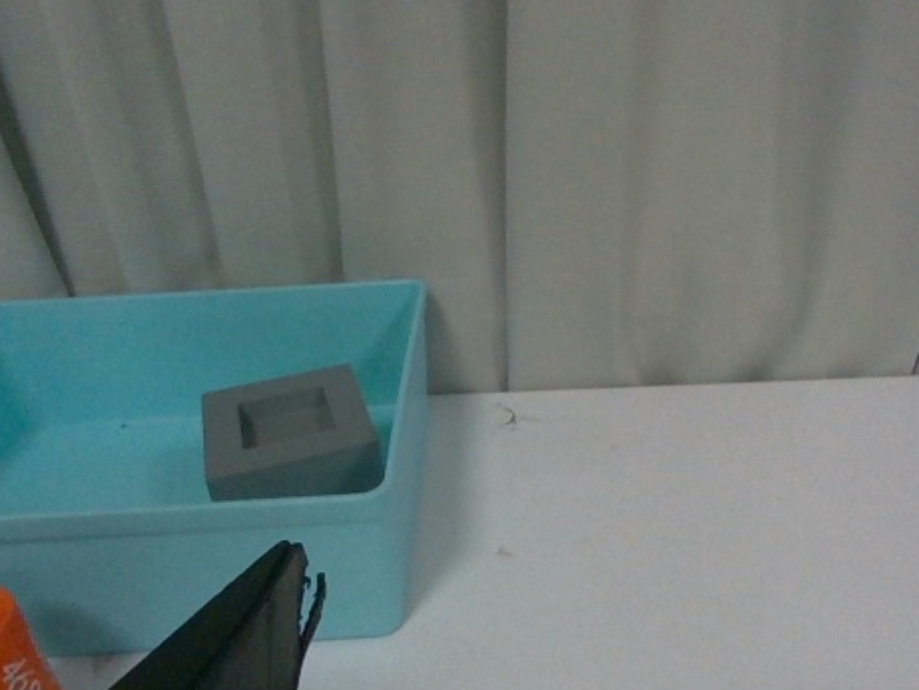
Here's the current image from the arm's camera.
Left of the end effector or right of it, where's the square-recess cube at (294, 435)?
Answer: Left.
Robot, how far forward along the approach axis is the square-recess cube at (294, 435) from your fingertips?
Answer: About 29.2 cm.
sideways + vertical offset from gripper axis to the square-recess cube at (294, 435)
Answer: Left by 14.3 cm; down by 18.5 cm.
